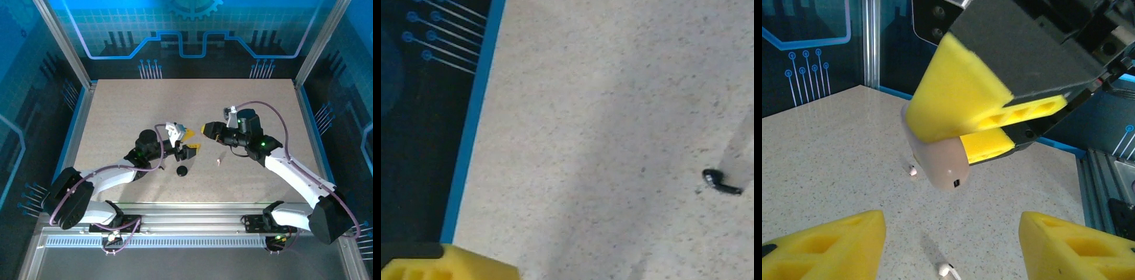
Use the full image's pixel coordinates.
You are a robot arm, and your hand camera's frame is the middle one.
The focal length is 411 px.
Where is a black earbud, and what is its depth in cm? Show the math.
Pixel: (721, 184)
Edge pixels: (702, 172), (742, 192)
Apparent size = √((742 − 702)² + (192 − 172)²) = 45 px
Actual size ≈ 3.2 cm
Depth = focal length × actual size ÷ apparent size = 411 × 3.2 ÷ 45 = 29.2 cm
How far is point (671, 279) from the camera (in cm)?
33.4
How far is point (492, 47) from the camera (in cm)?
77.7
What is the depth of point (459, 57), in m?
0.77
